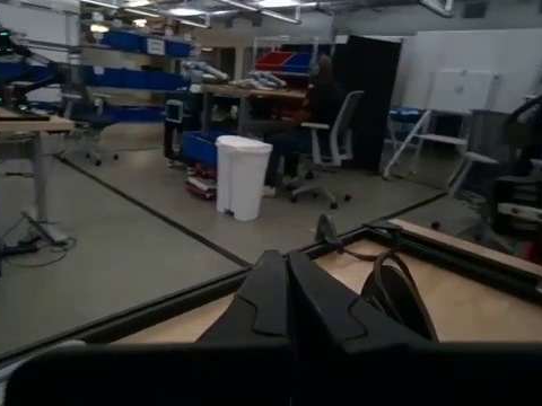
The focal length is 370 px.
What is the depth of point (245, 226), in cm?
290.5
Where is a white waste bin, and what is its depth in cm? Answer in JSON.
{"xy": [244, 152], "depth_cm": 282.9}
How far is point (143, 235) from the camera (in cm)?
255.7
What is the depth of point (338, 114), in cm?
328.7
